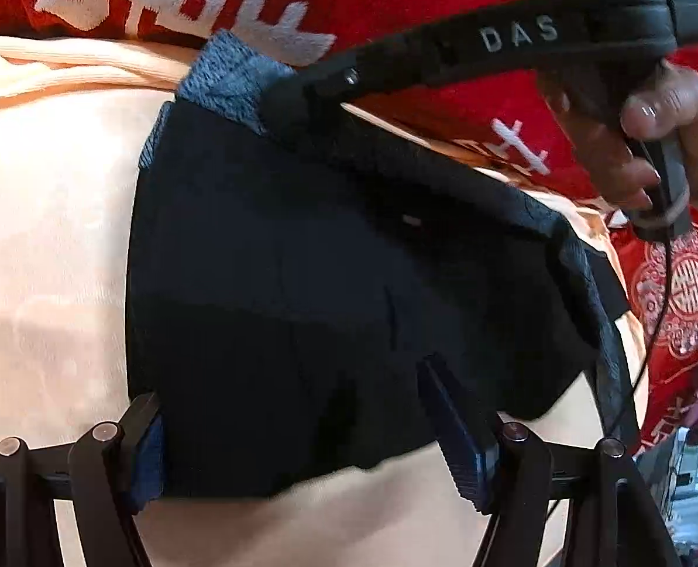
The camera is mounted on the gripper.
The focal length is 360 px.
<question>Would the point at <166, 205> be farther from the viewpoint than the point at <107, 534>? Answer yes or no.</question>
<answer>Yes</answer>
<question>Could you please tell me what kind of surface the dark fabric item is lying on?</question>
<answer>A soft, pale peach cloth</answer>
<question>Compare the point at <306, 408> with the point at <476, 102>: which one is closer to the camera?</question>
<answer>The point at <306, 408></answer>
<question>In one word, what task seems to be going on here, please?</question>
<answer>Folding</answer>
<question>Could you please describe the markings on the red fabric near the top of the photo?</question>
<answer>The red fabric has white, character-like markings on it.</answer>
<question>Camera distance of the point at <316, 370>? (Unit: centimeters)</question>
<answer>19.1 centimetres</answer>
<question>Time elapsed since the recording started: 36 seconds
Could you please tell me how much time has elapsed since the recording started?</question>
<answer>36 seconds</answer>
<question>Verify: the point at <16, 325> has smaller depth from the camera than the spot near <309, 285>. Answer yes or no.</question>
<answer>Yes</answer>
